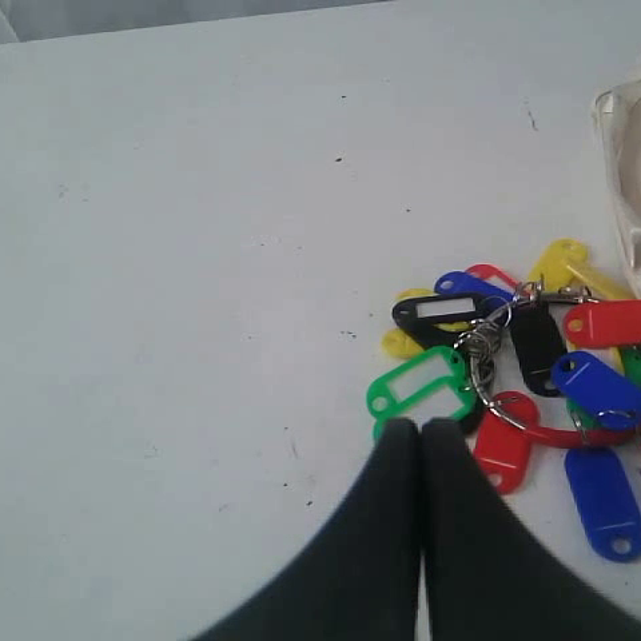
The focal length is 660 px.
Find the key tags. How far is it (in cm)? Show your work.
Position in the image: (558, 375)
Edges: (560, 360), (639, 423)
Size in the image = √((639 − 560)² + (423 − 360)²) = 101 px
True size ≈ 4.4 cm
Distance from the camera = focal length × true size ÷ size in the image = 660 × 4.4 ÷ 101 = 28.8 cm
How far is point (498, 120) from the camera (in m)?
0.469
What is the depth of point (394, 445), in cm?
10.3
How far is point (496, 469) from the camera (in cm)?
26.3
